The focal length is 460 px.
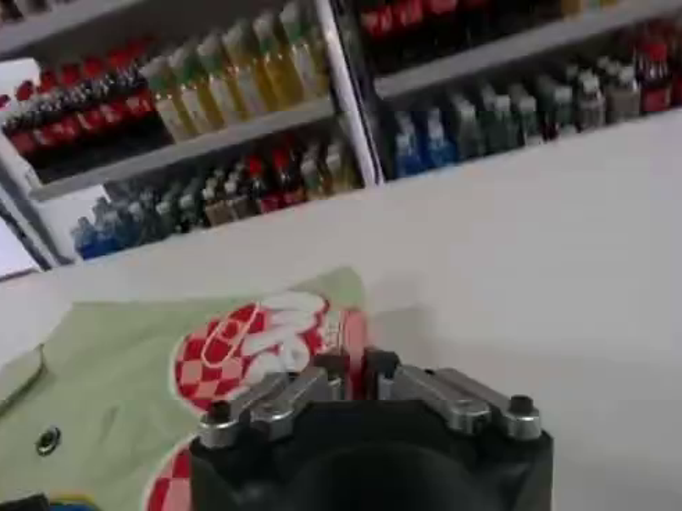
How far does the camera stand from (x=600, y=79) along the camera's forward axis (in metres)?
1.088

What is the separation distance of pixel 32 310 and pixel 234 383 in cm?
33.3

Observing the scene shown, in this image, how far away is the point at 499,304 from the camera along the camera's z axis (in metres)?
0.270

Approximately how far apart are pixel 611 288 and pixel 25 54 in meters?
1.687

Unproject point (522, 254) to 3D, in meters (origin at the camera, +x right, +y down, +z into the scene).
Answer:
(0.120, 0.000, 0.301)

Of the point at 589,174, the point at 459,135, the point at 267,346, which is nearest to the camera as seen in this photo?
the point at 267,346

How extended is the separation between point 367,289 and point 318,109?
0.867 meters

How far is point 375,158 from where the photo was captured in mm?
1057

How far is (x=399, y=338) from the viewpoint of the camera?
10.69 inches

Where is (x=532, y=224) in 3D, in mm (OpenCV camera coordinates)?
(136, -22, 324)

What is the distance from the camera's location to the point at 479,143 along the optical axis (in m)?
1.139

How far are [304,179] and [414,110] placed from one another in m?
0.375

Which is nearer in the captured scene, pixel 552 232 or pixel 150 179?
pixel 552 232

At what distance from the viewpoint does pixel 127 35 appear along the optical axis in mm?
1346

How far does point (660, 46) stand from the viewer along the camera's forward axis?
103.5 cm

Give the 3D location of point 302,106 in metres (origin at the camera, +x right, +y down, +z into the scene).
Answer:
(-0.092, -0.355, 1.103)

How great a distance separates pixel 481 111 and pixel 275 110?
20.09 inches

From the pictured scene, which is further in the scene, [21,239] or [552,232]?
[21,239]

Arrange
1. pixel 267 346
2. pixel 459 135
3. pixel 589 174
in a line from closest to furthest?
pixel 267 346 → pixel 589 174 → pixel 459 135

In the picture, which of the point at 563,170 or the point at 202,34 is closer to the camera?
the point at 563,170

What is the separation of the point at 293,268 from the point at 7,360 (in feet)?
0.857

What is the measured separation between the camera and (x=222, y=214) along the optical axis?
1278mm

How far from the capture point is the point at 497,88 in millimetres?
1224
